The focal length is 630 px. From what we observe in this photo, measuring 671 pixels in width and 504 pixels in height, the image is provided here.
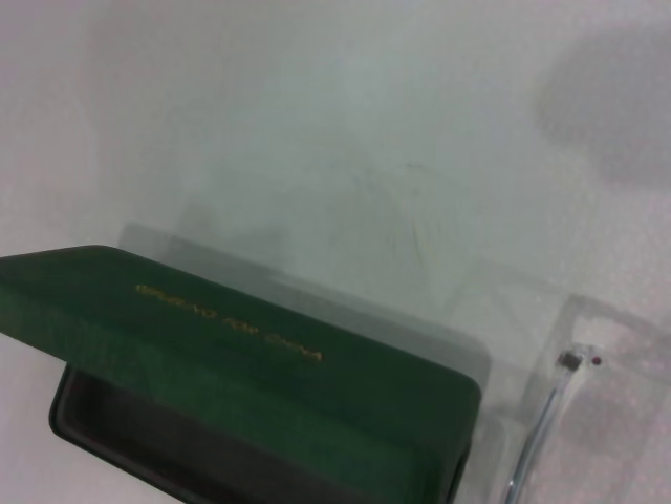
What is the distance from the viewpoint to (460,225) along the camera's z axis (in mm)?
236

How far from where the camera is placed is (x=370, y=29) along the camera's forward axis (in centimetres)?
25.6

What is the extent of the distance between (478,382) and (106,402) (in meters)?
0.153

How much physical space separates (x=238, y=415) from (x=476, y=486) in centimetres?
10.1

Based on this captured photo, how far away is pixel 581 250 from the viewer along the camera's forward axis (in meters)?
0.223

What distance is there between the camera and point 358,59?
10.08 inches

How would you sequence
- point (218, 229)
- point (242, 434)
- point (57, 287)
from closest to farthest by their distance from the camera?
point (242, 434) → point (57, 287) → point (218, 229)

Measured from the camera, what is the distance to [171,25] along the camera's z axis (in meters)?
0.289

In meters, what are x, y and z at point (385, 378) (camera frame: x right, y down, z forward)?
(0.013, 0.039, 0.197)

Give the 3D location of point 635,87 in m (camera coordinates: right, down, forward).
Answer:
(0.101, -0.057, 0.222)

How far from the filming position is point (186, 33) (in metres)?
0.286

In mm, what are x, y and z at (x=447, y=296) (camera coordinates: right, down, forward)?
(39, 16, 236)

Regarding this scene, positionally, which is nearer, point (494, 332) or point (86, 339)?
point (86, 339)

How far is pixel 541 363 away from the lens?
224 mm

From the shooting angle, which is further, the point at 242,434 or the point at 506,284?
the point at 506,284

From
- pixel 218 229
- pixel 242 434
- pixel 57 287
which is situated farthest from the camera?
pixel 218 229

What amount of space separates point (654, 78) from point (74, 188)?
247 millimetres

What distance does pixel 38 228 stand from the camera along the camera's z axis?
0.308 m

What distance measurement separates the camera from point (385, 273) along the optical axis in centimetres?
24.3

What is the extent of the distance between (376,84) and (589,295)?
113 millimetres

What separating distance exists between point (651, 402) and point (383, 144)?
132 mm

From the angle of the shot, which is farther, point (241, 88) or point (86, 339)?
point (241, 88)

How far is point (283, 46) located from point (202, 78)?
3.9 cm
